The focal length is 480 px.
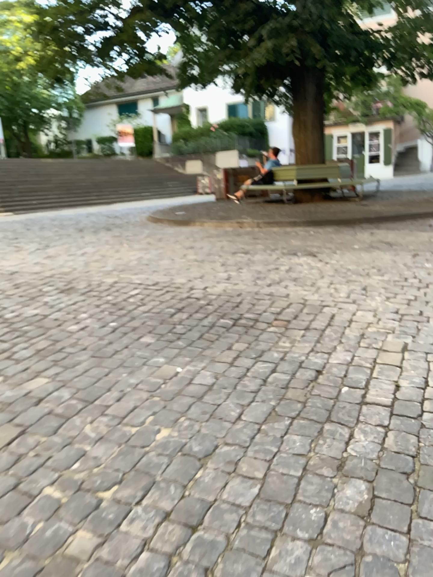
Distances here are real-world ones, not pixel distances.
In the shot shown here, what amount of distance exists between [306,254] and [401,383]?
8.11 feet

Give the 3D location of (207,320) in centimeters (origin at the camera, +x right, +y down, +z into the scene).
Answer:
(-6, 27, 346)

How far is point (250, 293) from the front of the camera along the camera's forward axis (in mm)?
3963

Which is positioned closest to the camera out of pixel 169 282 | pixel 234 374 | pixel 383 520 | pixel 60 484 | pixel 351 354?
pixel 383 520

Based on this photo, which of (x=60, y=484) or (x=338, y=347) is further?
(x=338, y=347)

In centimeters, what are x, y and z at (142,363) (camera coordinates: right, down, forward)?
(-43, 47, 282)

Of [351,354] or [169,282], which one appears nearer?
[351,354]

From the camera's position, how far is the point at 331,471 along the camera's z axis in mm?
1847

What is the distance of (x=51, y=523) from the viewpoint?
5.34 feet

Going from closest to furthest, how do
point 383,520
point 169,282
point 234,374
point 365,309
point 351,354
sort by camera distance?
point 383,520
point 234,374
point 351,354
point 365,309
point 169,282

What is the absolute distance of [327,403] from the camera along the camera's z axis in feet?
7.60

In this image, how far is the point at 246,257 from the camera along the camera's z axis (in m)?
4.89

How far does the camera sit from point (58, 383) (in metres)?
2.61

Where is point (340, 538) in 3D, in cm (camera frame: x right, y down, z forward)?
(39, 81, 152)

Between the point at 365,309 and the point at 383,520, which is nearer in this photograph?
the point at 383,520

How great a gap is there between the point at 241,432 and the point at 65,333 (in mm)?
1713

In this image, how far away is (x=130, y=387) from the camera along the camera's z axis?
8.30ft

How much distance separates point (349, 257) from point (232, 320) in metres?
1.76

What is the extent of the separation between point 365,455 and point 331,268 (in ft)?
8.54

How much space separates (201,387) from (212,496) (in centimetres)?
80

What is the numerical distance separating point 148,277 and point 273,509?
119 inches

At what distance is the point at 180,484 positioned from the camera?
179cm

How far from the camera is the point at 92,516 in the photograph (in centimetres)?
166
